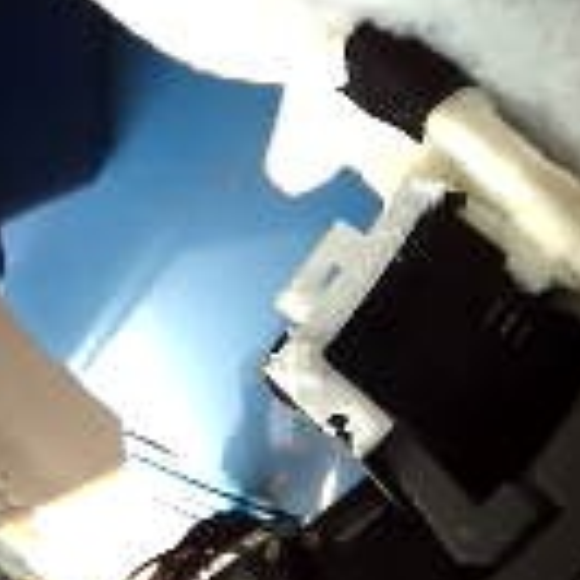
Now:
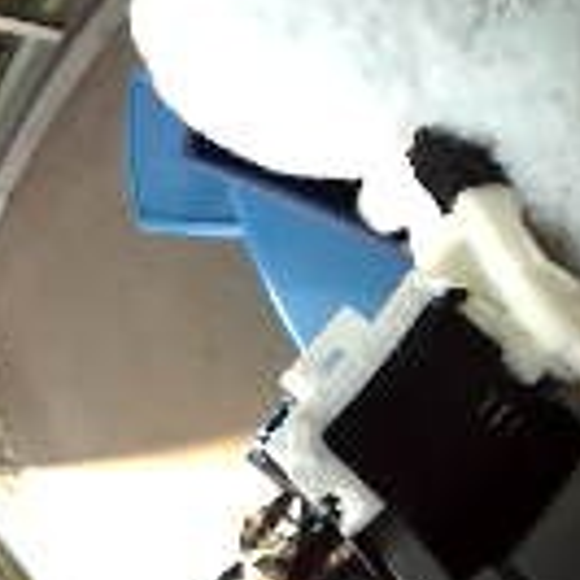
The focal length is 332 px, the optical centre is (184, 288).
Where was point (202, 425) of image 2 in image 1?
hidden
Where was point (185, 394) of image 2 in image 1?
hidden
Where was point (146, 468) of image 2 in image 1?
[134, 477]
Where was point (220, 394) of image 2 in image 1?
hidden
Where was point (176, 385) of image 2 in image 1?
hidden
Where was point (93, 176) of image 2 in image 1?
out of view
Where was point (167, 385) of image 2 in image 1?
hidden
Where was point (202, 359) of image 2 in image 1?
hidden
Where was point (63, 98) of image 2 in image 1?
out of view
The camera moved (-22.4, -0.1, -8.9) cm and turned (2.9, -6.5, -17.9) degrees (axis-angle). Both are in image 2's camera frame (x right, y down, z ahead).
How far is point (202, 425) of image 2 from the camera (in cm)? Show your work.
Same point in image 1: hidden, so can't triangulate
Depth ~ 160.7 cm
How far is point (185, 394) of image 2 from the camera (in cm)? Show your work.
Same point in image 1: hidden, so can't triangulate
Depth ~ 164.5 cm
